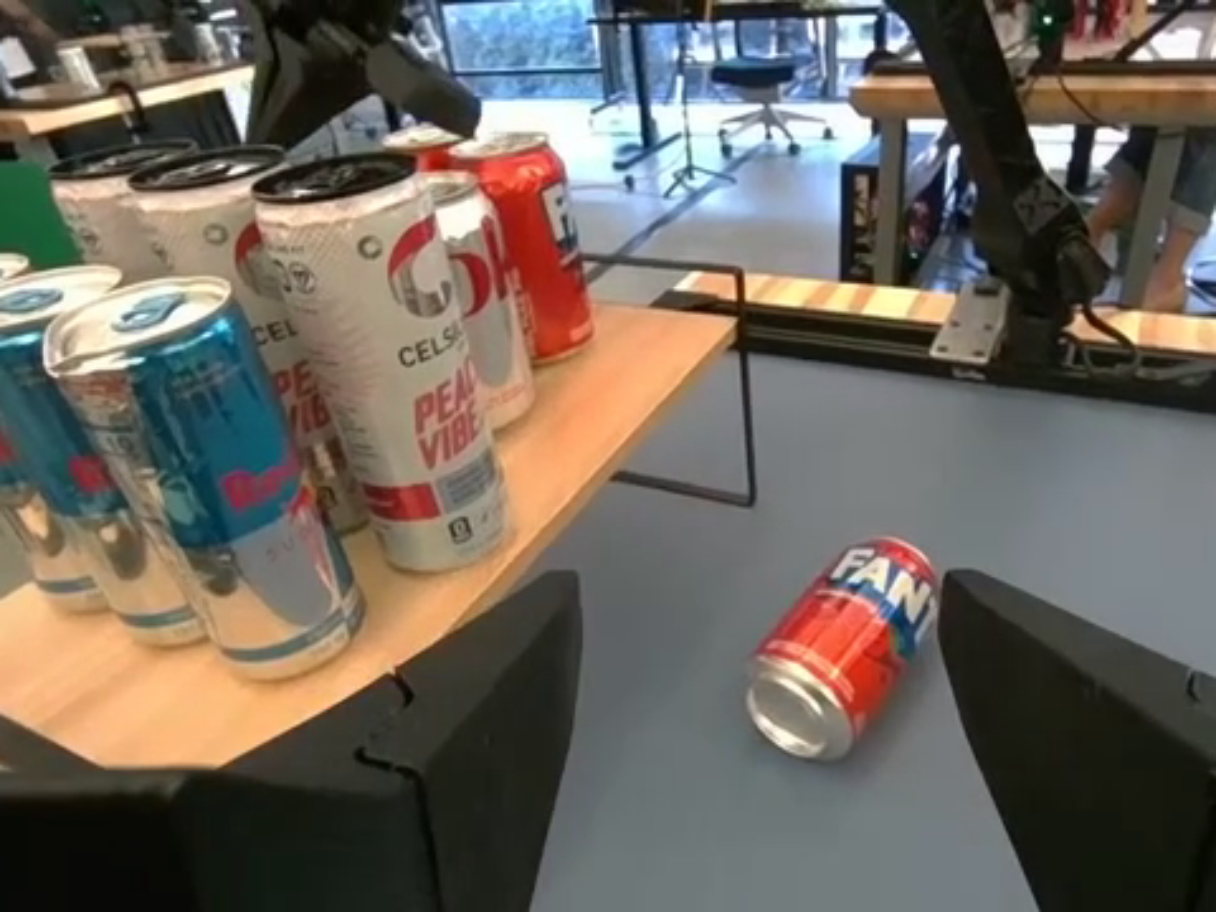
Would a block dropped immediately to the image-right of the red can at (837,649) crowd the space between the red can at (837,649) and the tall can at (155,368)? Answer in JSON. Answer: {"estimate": "no"}
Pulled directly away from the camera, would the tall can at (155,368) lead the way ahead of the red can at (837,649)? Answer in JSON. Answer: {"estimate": "no"}
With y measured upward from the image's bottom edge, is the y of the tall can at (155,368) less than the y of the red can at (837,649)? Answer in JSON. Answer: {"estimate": "no"}
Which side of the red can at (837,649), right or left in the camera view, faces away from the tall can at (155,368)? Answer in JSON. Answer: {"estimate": "right"}
